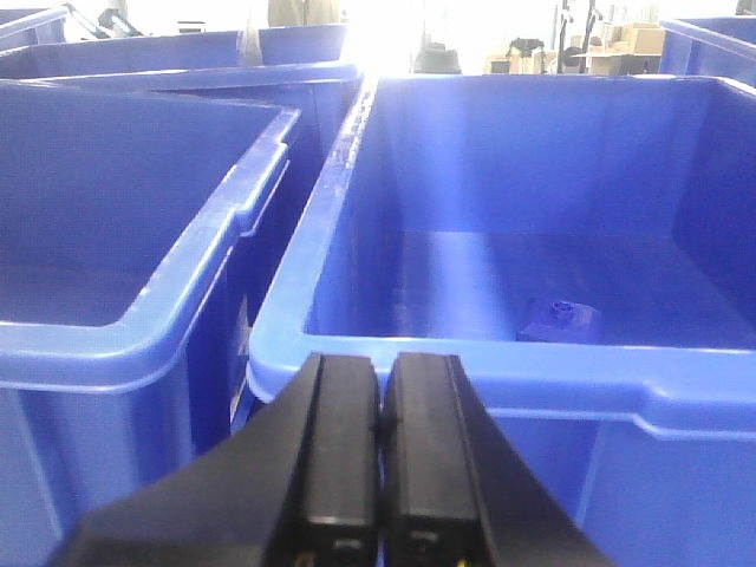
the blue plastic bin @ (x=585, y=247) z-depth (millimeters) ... 607
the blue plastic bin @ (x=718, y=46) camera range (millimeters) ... 791
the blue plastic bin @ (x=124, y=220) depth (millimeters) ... 519
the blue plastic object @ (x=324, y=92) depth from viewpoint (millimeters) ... 498
